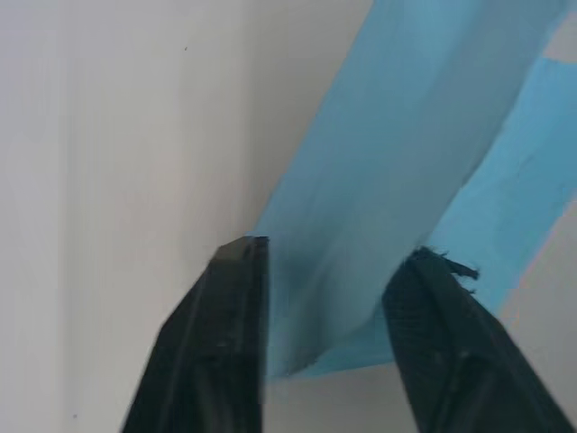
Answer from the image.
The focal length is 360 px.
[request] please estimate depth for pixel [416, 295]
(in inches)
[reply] ~3 in
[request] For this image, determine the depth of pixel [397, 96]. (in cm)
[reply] ~11 cm
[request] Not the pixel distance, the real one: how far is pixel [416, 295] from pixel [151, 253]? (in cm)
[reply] ~9 cm
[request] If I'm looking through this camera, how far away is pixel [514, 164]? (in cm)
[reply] ~10 cm
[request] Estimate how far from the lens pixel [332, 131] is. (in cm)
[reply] ~11 cm
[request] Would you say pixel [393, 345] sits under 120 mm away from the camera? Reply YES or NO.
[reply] YES
